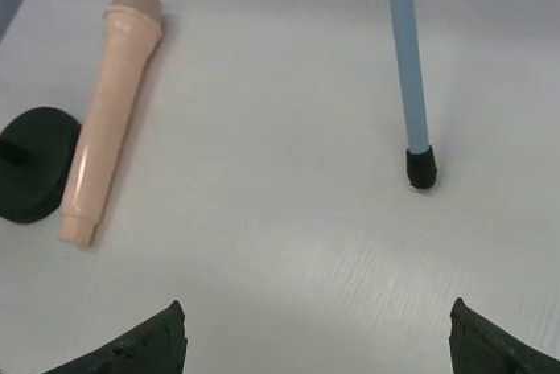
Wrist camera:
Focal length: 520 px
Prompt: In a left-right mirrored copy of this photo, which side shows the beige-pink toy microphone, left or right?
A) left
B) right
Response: B

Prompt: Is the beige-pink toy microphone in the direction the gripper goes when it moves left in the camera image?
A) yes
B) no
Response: A

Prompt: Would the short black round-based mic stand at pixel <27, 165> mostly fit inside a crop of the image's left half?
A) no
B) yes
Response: B

